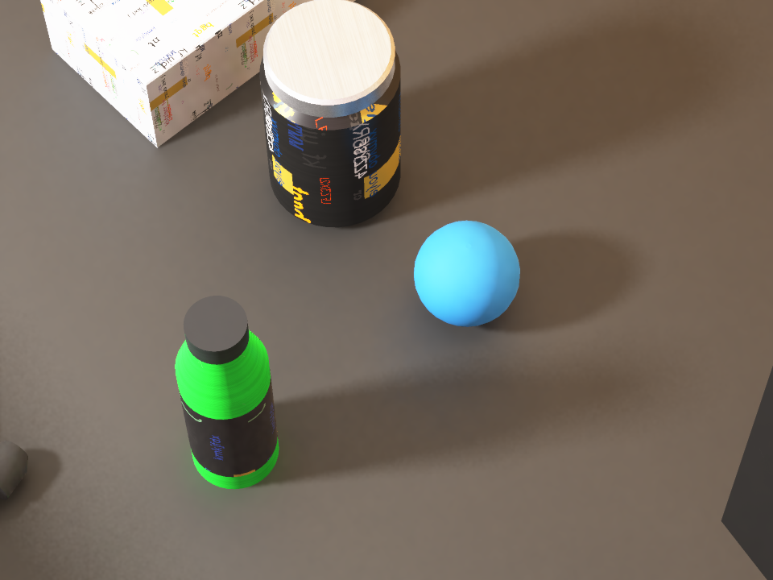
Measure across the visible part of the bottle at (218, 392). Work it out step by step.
Physical span ≈ 4.4 cm
Edges: (181, 400), (271, 383)
Span in the image = √((271 − 181)² + (400 − 383)²) = 92 px
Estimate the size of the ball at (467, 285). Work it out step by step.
Physical span ≈ 5.6 cm
Edges: (467, 221), (467, 326)
Span in the image = 326 − 221 = 105 px
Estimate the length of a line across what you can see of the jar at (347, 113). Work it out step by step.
Physical span ≈ 7.2 cm
Edges: (263, 113), (400, 113)
Span in the image = 400 − 263 = 137 px
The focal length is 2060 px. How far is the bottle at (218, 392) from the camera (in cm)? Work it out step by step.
Depth = focal length × physical span ÷ span in the image = 2060 × 4.4 ÷ 92 = 98.5 cm
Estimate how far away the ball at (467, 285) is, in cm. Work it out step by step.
Depth = focal length × physical span ÷ span in the image = 2060 × 5.6 ÷ 105 = 109.9 cm
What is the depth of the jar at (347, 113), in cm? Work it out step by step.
Depth = focal length × physical span ÷ span in the image = 2060 × 7.2 ÷ 137 = 108.3 cm
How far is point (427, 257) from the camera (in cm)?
108.3
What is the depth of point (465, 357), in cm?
110.6
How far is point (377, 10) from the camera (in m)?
1.224
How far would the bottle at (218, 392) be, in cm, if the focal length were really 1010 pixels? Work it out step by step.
Depth = focal length × physical span ÷ span in the image = 1010 × 4.4 ÷ 92 = 48.3 cm
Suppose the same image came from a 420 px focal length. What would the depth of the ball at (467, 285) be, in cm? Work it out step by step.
Depth = focal length × physical span ÷ span in the image = 420 × 5.6 ÷ 105 = 22.4 cm
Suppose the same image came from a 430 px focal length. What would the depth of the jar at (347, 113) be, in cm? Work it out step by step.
Depth = focal length × physical span ÷ span in the image = 430 × 7.2 ÷ 137 = 22.6 cm
